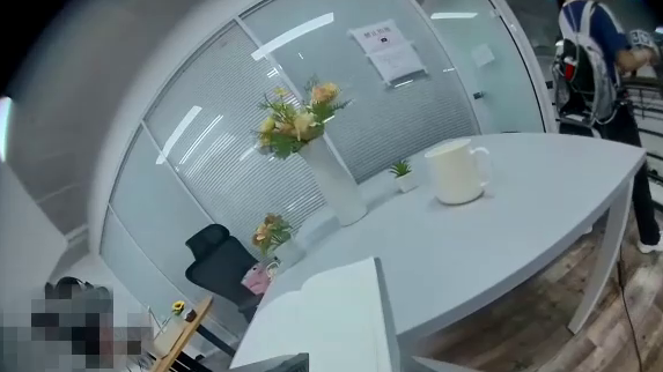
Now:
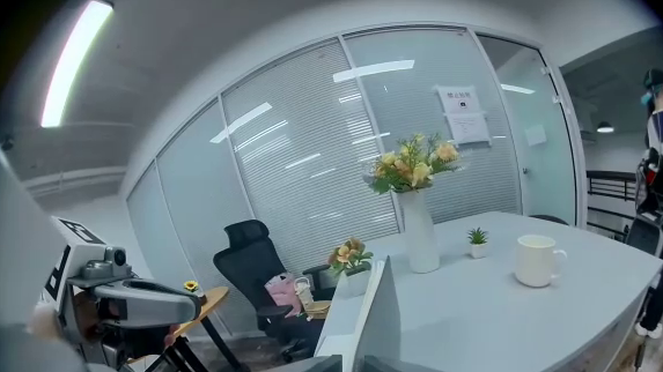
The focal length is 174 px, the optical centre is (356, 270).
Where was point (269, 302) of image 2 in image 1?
[248, 295]
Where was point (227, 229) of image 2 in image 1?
[188, 243]
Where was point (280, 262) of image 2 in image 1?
[250, 255]
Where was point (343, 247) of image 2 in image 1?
[261, 225]
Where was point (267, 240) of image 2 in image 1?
[232, 239]
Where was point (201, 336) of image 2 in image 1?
[211, 349]
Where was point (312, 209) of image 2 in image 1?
[263, 195]
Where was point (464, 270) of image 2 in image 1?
[389, 209]
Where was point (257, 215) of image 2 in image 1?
[215, 219]
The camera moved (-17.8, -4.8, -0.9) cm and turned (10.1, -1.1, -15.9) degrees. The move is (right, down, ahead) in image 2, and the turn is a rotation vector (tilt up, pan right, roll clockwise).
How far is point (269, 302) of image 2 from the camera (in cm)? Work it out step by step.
Match in image 1: (248, 295)
Lens distortion: too large to triangulate
Depth by eye ~ 110.1 cm
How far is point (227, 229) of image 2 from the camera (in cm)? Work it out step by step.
Match in image 1: (188, 243)
Lens distortion: too large to triangulate
Depth by eye ~ 91.1 cm
